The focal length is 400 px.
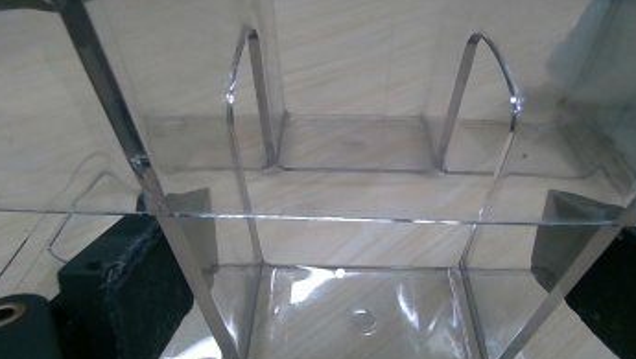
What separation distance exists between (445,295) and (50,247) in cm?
16.3

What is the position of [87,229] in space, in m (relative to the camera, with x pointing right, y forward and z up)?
(-0.101, 0.181, -0.022)

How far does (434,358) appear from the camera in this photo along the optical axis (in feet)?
0.421

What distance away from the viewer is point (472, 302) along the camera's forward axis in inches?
5.45

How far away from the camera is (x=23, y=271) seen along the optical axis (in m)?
0.166

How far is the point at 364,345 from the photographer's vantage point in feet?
0.442

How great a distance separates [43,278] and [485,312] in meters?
0.167

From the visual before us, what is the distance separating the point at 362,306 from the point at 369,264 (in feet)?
0.064

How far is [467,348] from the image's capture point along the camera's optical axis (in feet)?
0.421

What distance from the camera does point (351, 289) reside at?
15.3 cm

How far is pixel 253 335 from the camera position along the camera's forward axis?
0.441 ft

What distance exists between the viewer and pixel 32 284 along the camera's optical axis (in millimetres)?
160

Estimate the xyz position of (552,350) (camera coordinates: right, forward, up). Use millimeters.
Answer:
(78, 128, -57)

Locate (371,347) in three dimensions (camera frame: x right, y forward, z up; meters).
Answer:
(0.018, 0.134, -0.057)

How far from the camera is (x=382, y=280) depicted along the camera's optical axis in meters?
0.155
